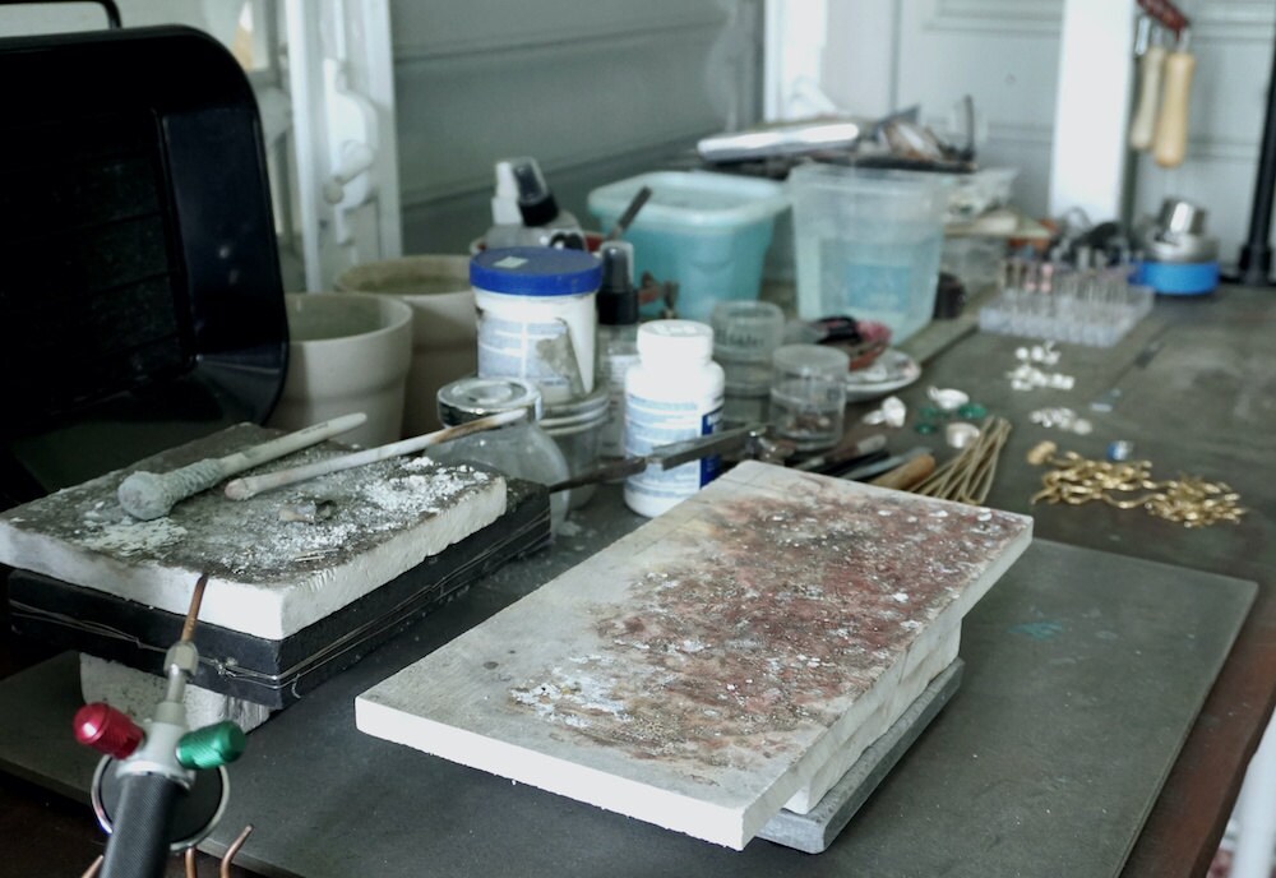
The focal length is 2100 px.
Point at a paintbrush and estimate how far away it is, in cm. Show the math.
Position in the image: (213, 471)
Edges: (121, 504), (366, 417)
Apparent size = sqrt((366 - 121)**2 + (504 - 417)**2) = 260 px
Real size ~ 12.9 cm
Depth = focal length * real size / apparent size = 2100 * 12.9 / 260 = 104.2 cm
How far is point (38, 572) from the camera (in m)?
1.013
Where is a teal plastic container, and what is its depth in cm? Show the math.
Position in the image: (697, 232)
Edges: (590, 202), (766, 253)
Apparent size = sqrt((766 - 590)**2 + (253 - 202)**2) = 183 px
Real size ~ 13.7 cm
Depth = focal length * real size / apparent size = 2100 * 13.7 / 183 = 157.2 cm
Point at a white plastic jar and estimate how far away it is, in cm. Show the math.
Position in the image: (671, 410)
Edges: (656, 514), (682, 320)
Apparent size = sqrt((682 - 656)**2 + (514 - 320)**2) = 196 px
Real size ~ 11.3 cm
Depth = focal length * real size / apparent size = 2100 * 11.3 / 196 = 121.1 cm
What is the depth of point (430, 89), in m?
1.575
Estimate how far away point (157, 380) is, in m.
1.203
